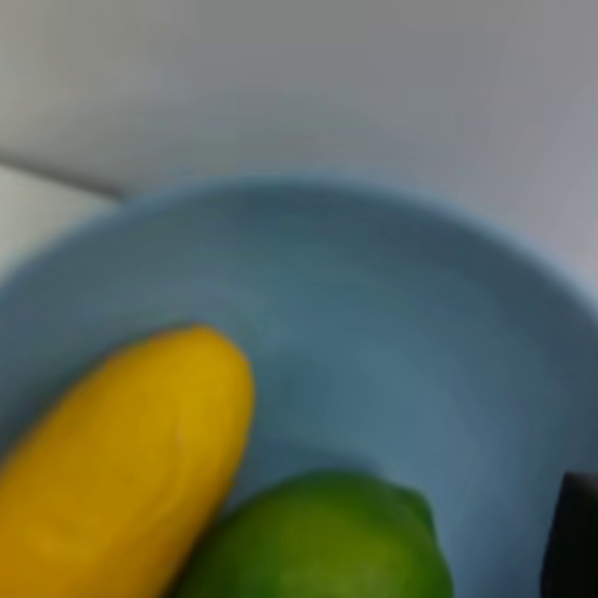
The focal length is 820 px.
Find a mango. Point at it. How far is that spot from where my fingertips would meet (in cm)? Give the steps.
Where the fingertips would meet: at (221, 545), depth ≈ 12.0 cm
Mango: at (97, 493), depth ≈ 20.4 cm
Forward = object depth - fingertip depth = 20.4 - 12.0 = 8.4 cm
Right of the fingertips ≈ -2.7 cm
Down from the fingertips ≈ 0.9 cm
Straight-line distance = √(forward² + right² + down²) = √(8.4² + (-2.7)² + 0.9²) = 8.9 cm
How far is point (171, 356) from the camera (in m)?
0.228
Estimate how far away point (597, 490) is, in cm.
11.2
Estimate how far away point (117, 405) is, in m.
0.218
